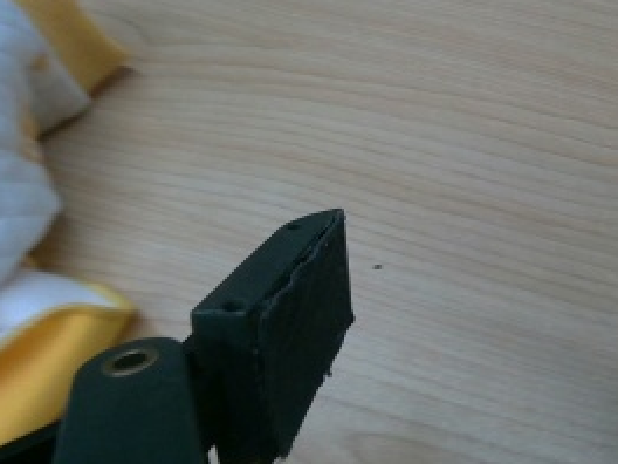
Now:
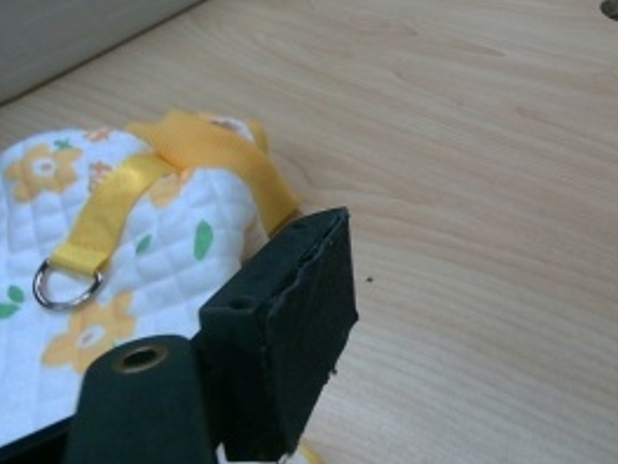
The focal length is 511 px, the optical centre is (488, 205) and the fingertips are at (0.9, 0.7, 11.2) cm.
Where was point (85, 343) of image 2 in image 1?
out of view
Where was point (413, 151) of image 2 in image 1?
[271, 0]
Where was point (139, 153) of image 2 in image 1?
out of view
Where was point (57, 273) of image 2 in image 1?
out of view
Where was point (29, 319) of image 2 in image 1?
out of view
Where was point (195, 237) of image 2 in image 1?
out of view
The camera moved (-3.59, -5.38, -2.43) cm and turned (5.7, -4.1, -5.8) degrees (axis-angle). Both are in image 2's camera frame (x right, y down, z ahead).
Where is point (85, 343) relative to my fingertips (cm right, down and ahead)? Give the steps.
Same point in image 1: out of view, so can't triangulate
Estimated depth ≈ 16.9 cm
Right of the camera ≈ -13.5 cm
Down from the camera ≈ 4.6 cm
Offset = (right, down, depth) - fingertips = (-13.5, 4.6, 16.9) - (0.9, 0.7, 11.2) = (-14.4, 3.9, 5.7) cm
Would the fingertips close on that exact spot? no
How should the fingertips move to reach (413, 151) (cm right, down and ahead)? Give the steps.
Same point in image 1: (271, 0)
Lens distortion: small
Corrected for the turn = (271, 0) rotated by (-5.7, 4.1, 5.8) degrees = (337, 44)
Disparity in y = 44 - 151 = -107 px
Pixels from centre = 44 - 205 = -161 px
Depth = (focal length * move down - pixels from centre * move ahead) / disparity = (511 * (-5.38) - (-161) * (-2.43)) / (-107) = (-2749.18 - 391.23) / (-107) = -3140.41 / (-107) = 29.3 cm
Right of the camera = (x - centre x) * depth / focal length = (413 - 488) * 29.3 / 511 = -4.3 cm
Down from the camera = (y - centre y) * depth / focal length = (151 - 205) * 29.3 / 511 = -3.1 cm
Offset = (right, down, depth) - fingertips = (-4.3, -3.1, 29.3) - (0.9, 0.7, 11.2) = (-5.2, -3.8, 18.1) cm
Would the fingertips close on that exact spot? no
